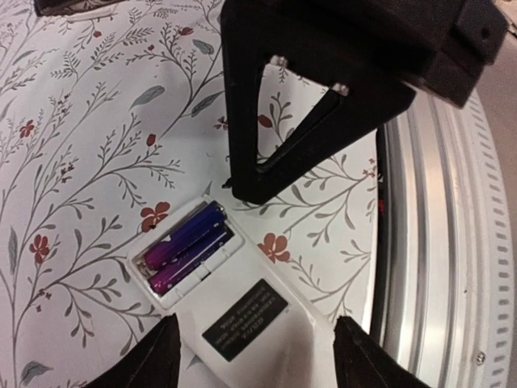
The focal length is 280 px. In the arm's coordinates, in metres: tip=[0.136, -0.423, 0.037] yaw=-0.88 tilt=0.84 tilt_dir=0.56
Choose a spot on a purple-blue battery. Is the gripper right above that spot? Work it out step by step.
Purple-blue battery: at (211, 217)
Where the gripper would land: (251, 325)
Error right in the image ≈ -0.019 m
Error up in the image ≈ 0.047 m
Image right, in the arm's axes = (cos(yaw), sin(yaw)) = (cos(-0.88), sin(-0.88)) = (0.637, -0.771)
Image up, in the arm's axes = (-sin(yaw), cos(yaw)) = (0.771, 0.637)
Move = error right × image right + error up × image up = -0.019 × (0.637, -0.771) + 0.047 × (0.771, 0.637) = (0.024, 0.045) m
Target = tip + move = (0.136, -0.423) + (0.024, 0.045) = (0.160, -0.378) m
Length of the move = √(0.024² + 0.045²) = 0.051 m
Lined up (within 0.02 m)? 0.051 ≥ 0.02, so no
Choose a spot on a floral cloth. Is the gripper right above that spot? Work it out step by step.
Floral cloth: at (114, 124)
Where the gripper would land: (251, 325)
Error right in the image ≈ -0.086 m
Error up in the image ≈ 0.108 m
Image right, in the arm's axes = (cos(yaw), sin(yaw)) = (cos(-0.88), sin(-0.88)) = (0.637, -0.771)
Image up, in the arm's axes = (-sin(yaw), cos(yaw)) = (0.771, 0.637)
Move = error right × image right + error up × image up = -0.086 × (0.637, -0.771) + 0.108 × (0.771, 0.637) = (0.028, 0.135) m
Target = tip + move = (0.136, -0.423) + (0.028, 0.135) = (0.164, -0.288) m
Length of the move = √(0.028² + 0.135²) = 0.138 m
Lined up (within 0.02 m)? 0.138 ≥ 0.02, so no
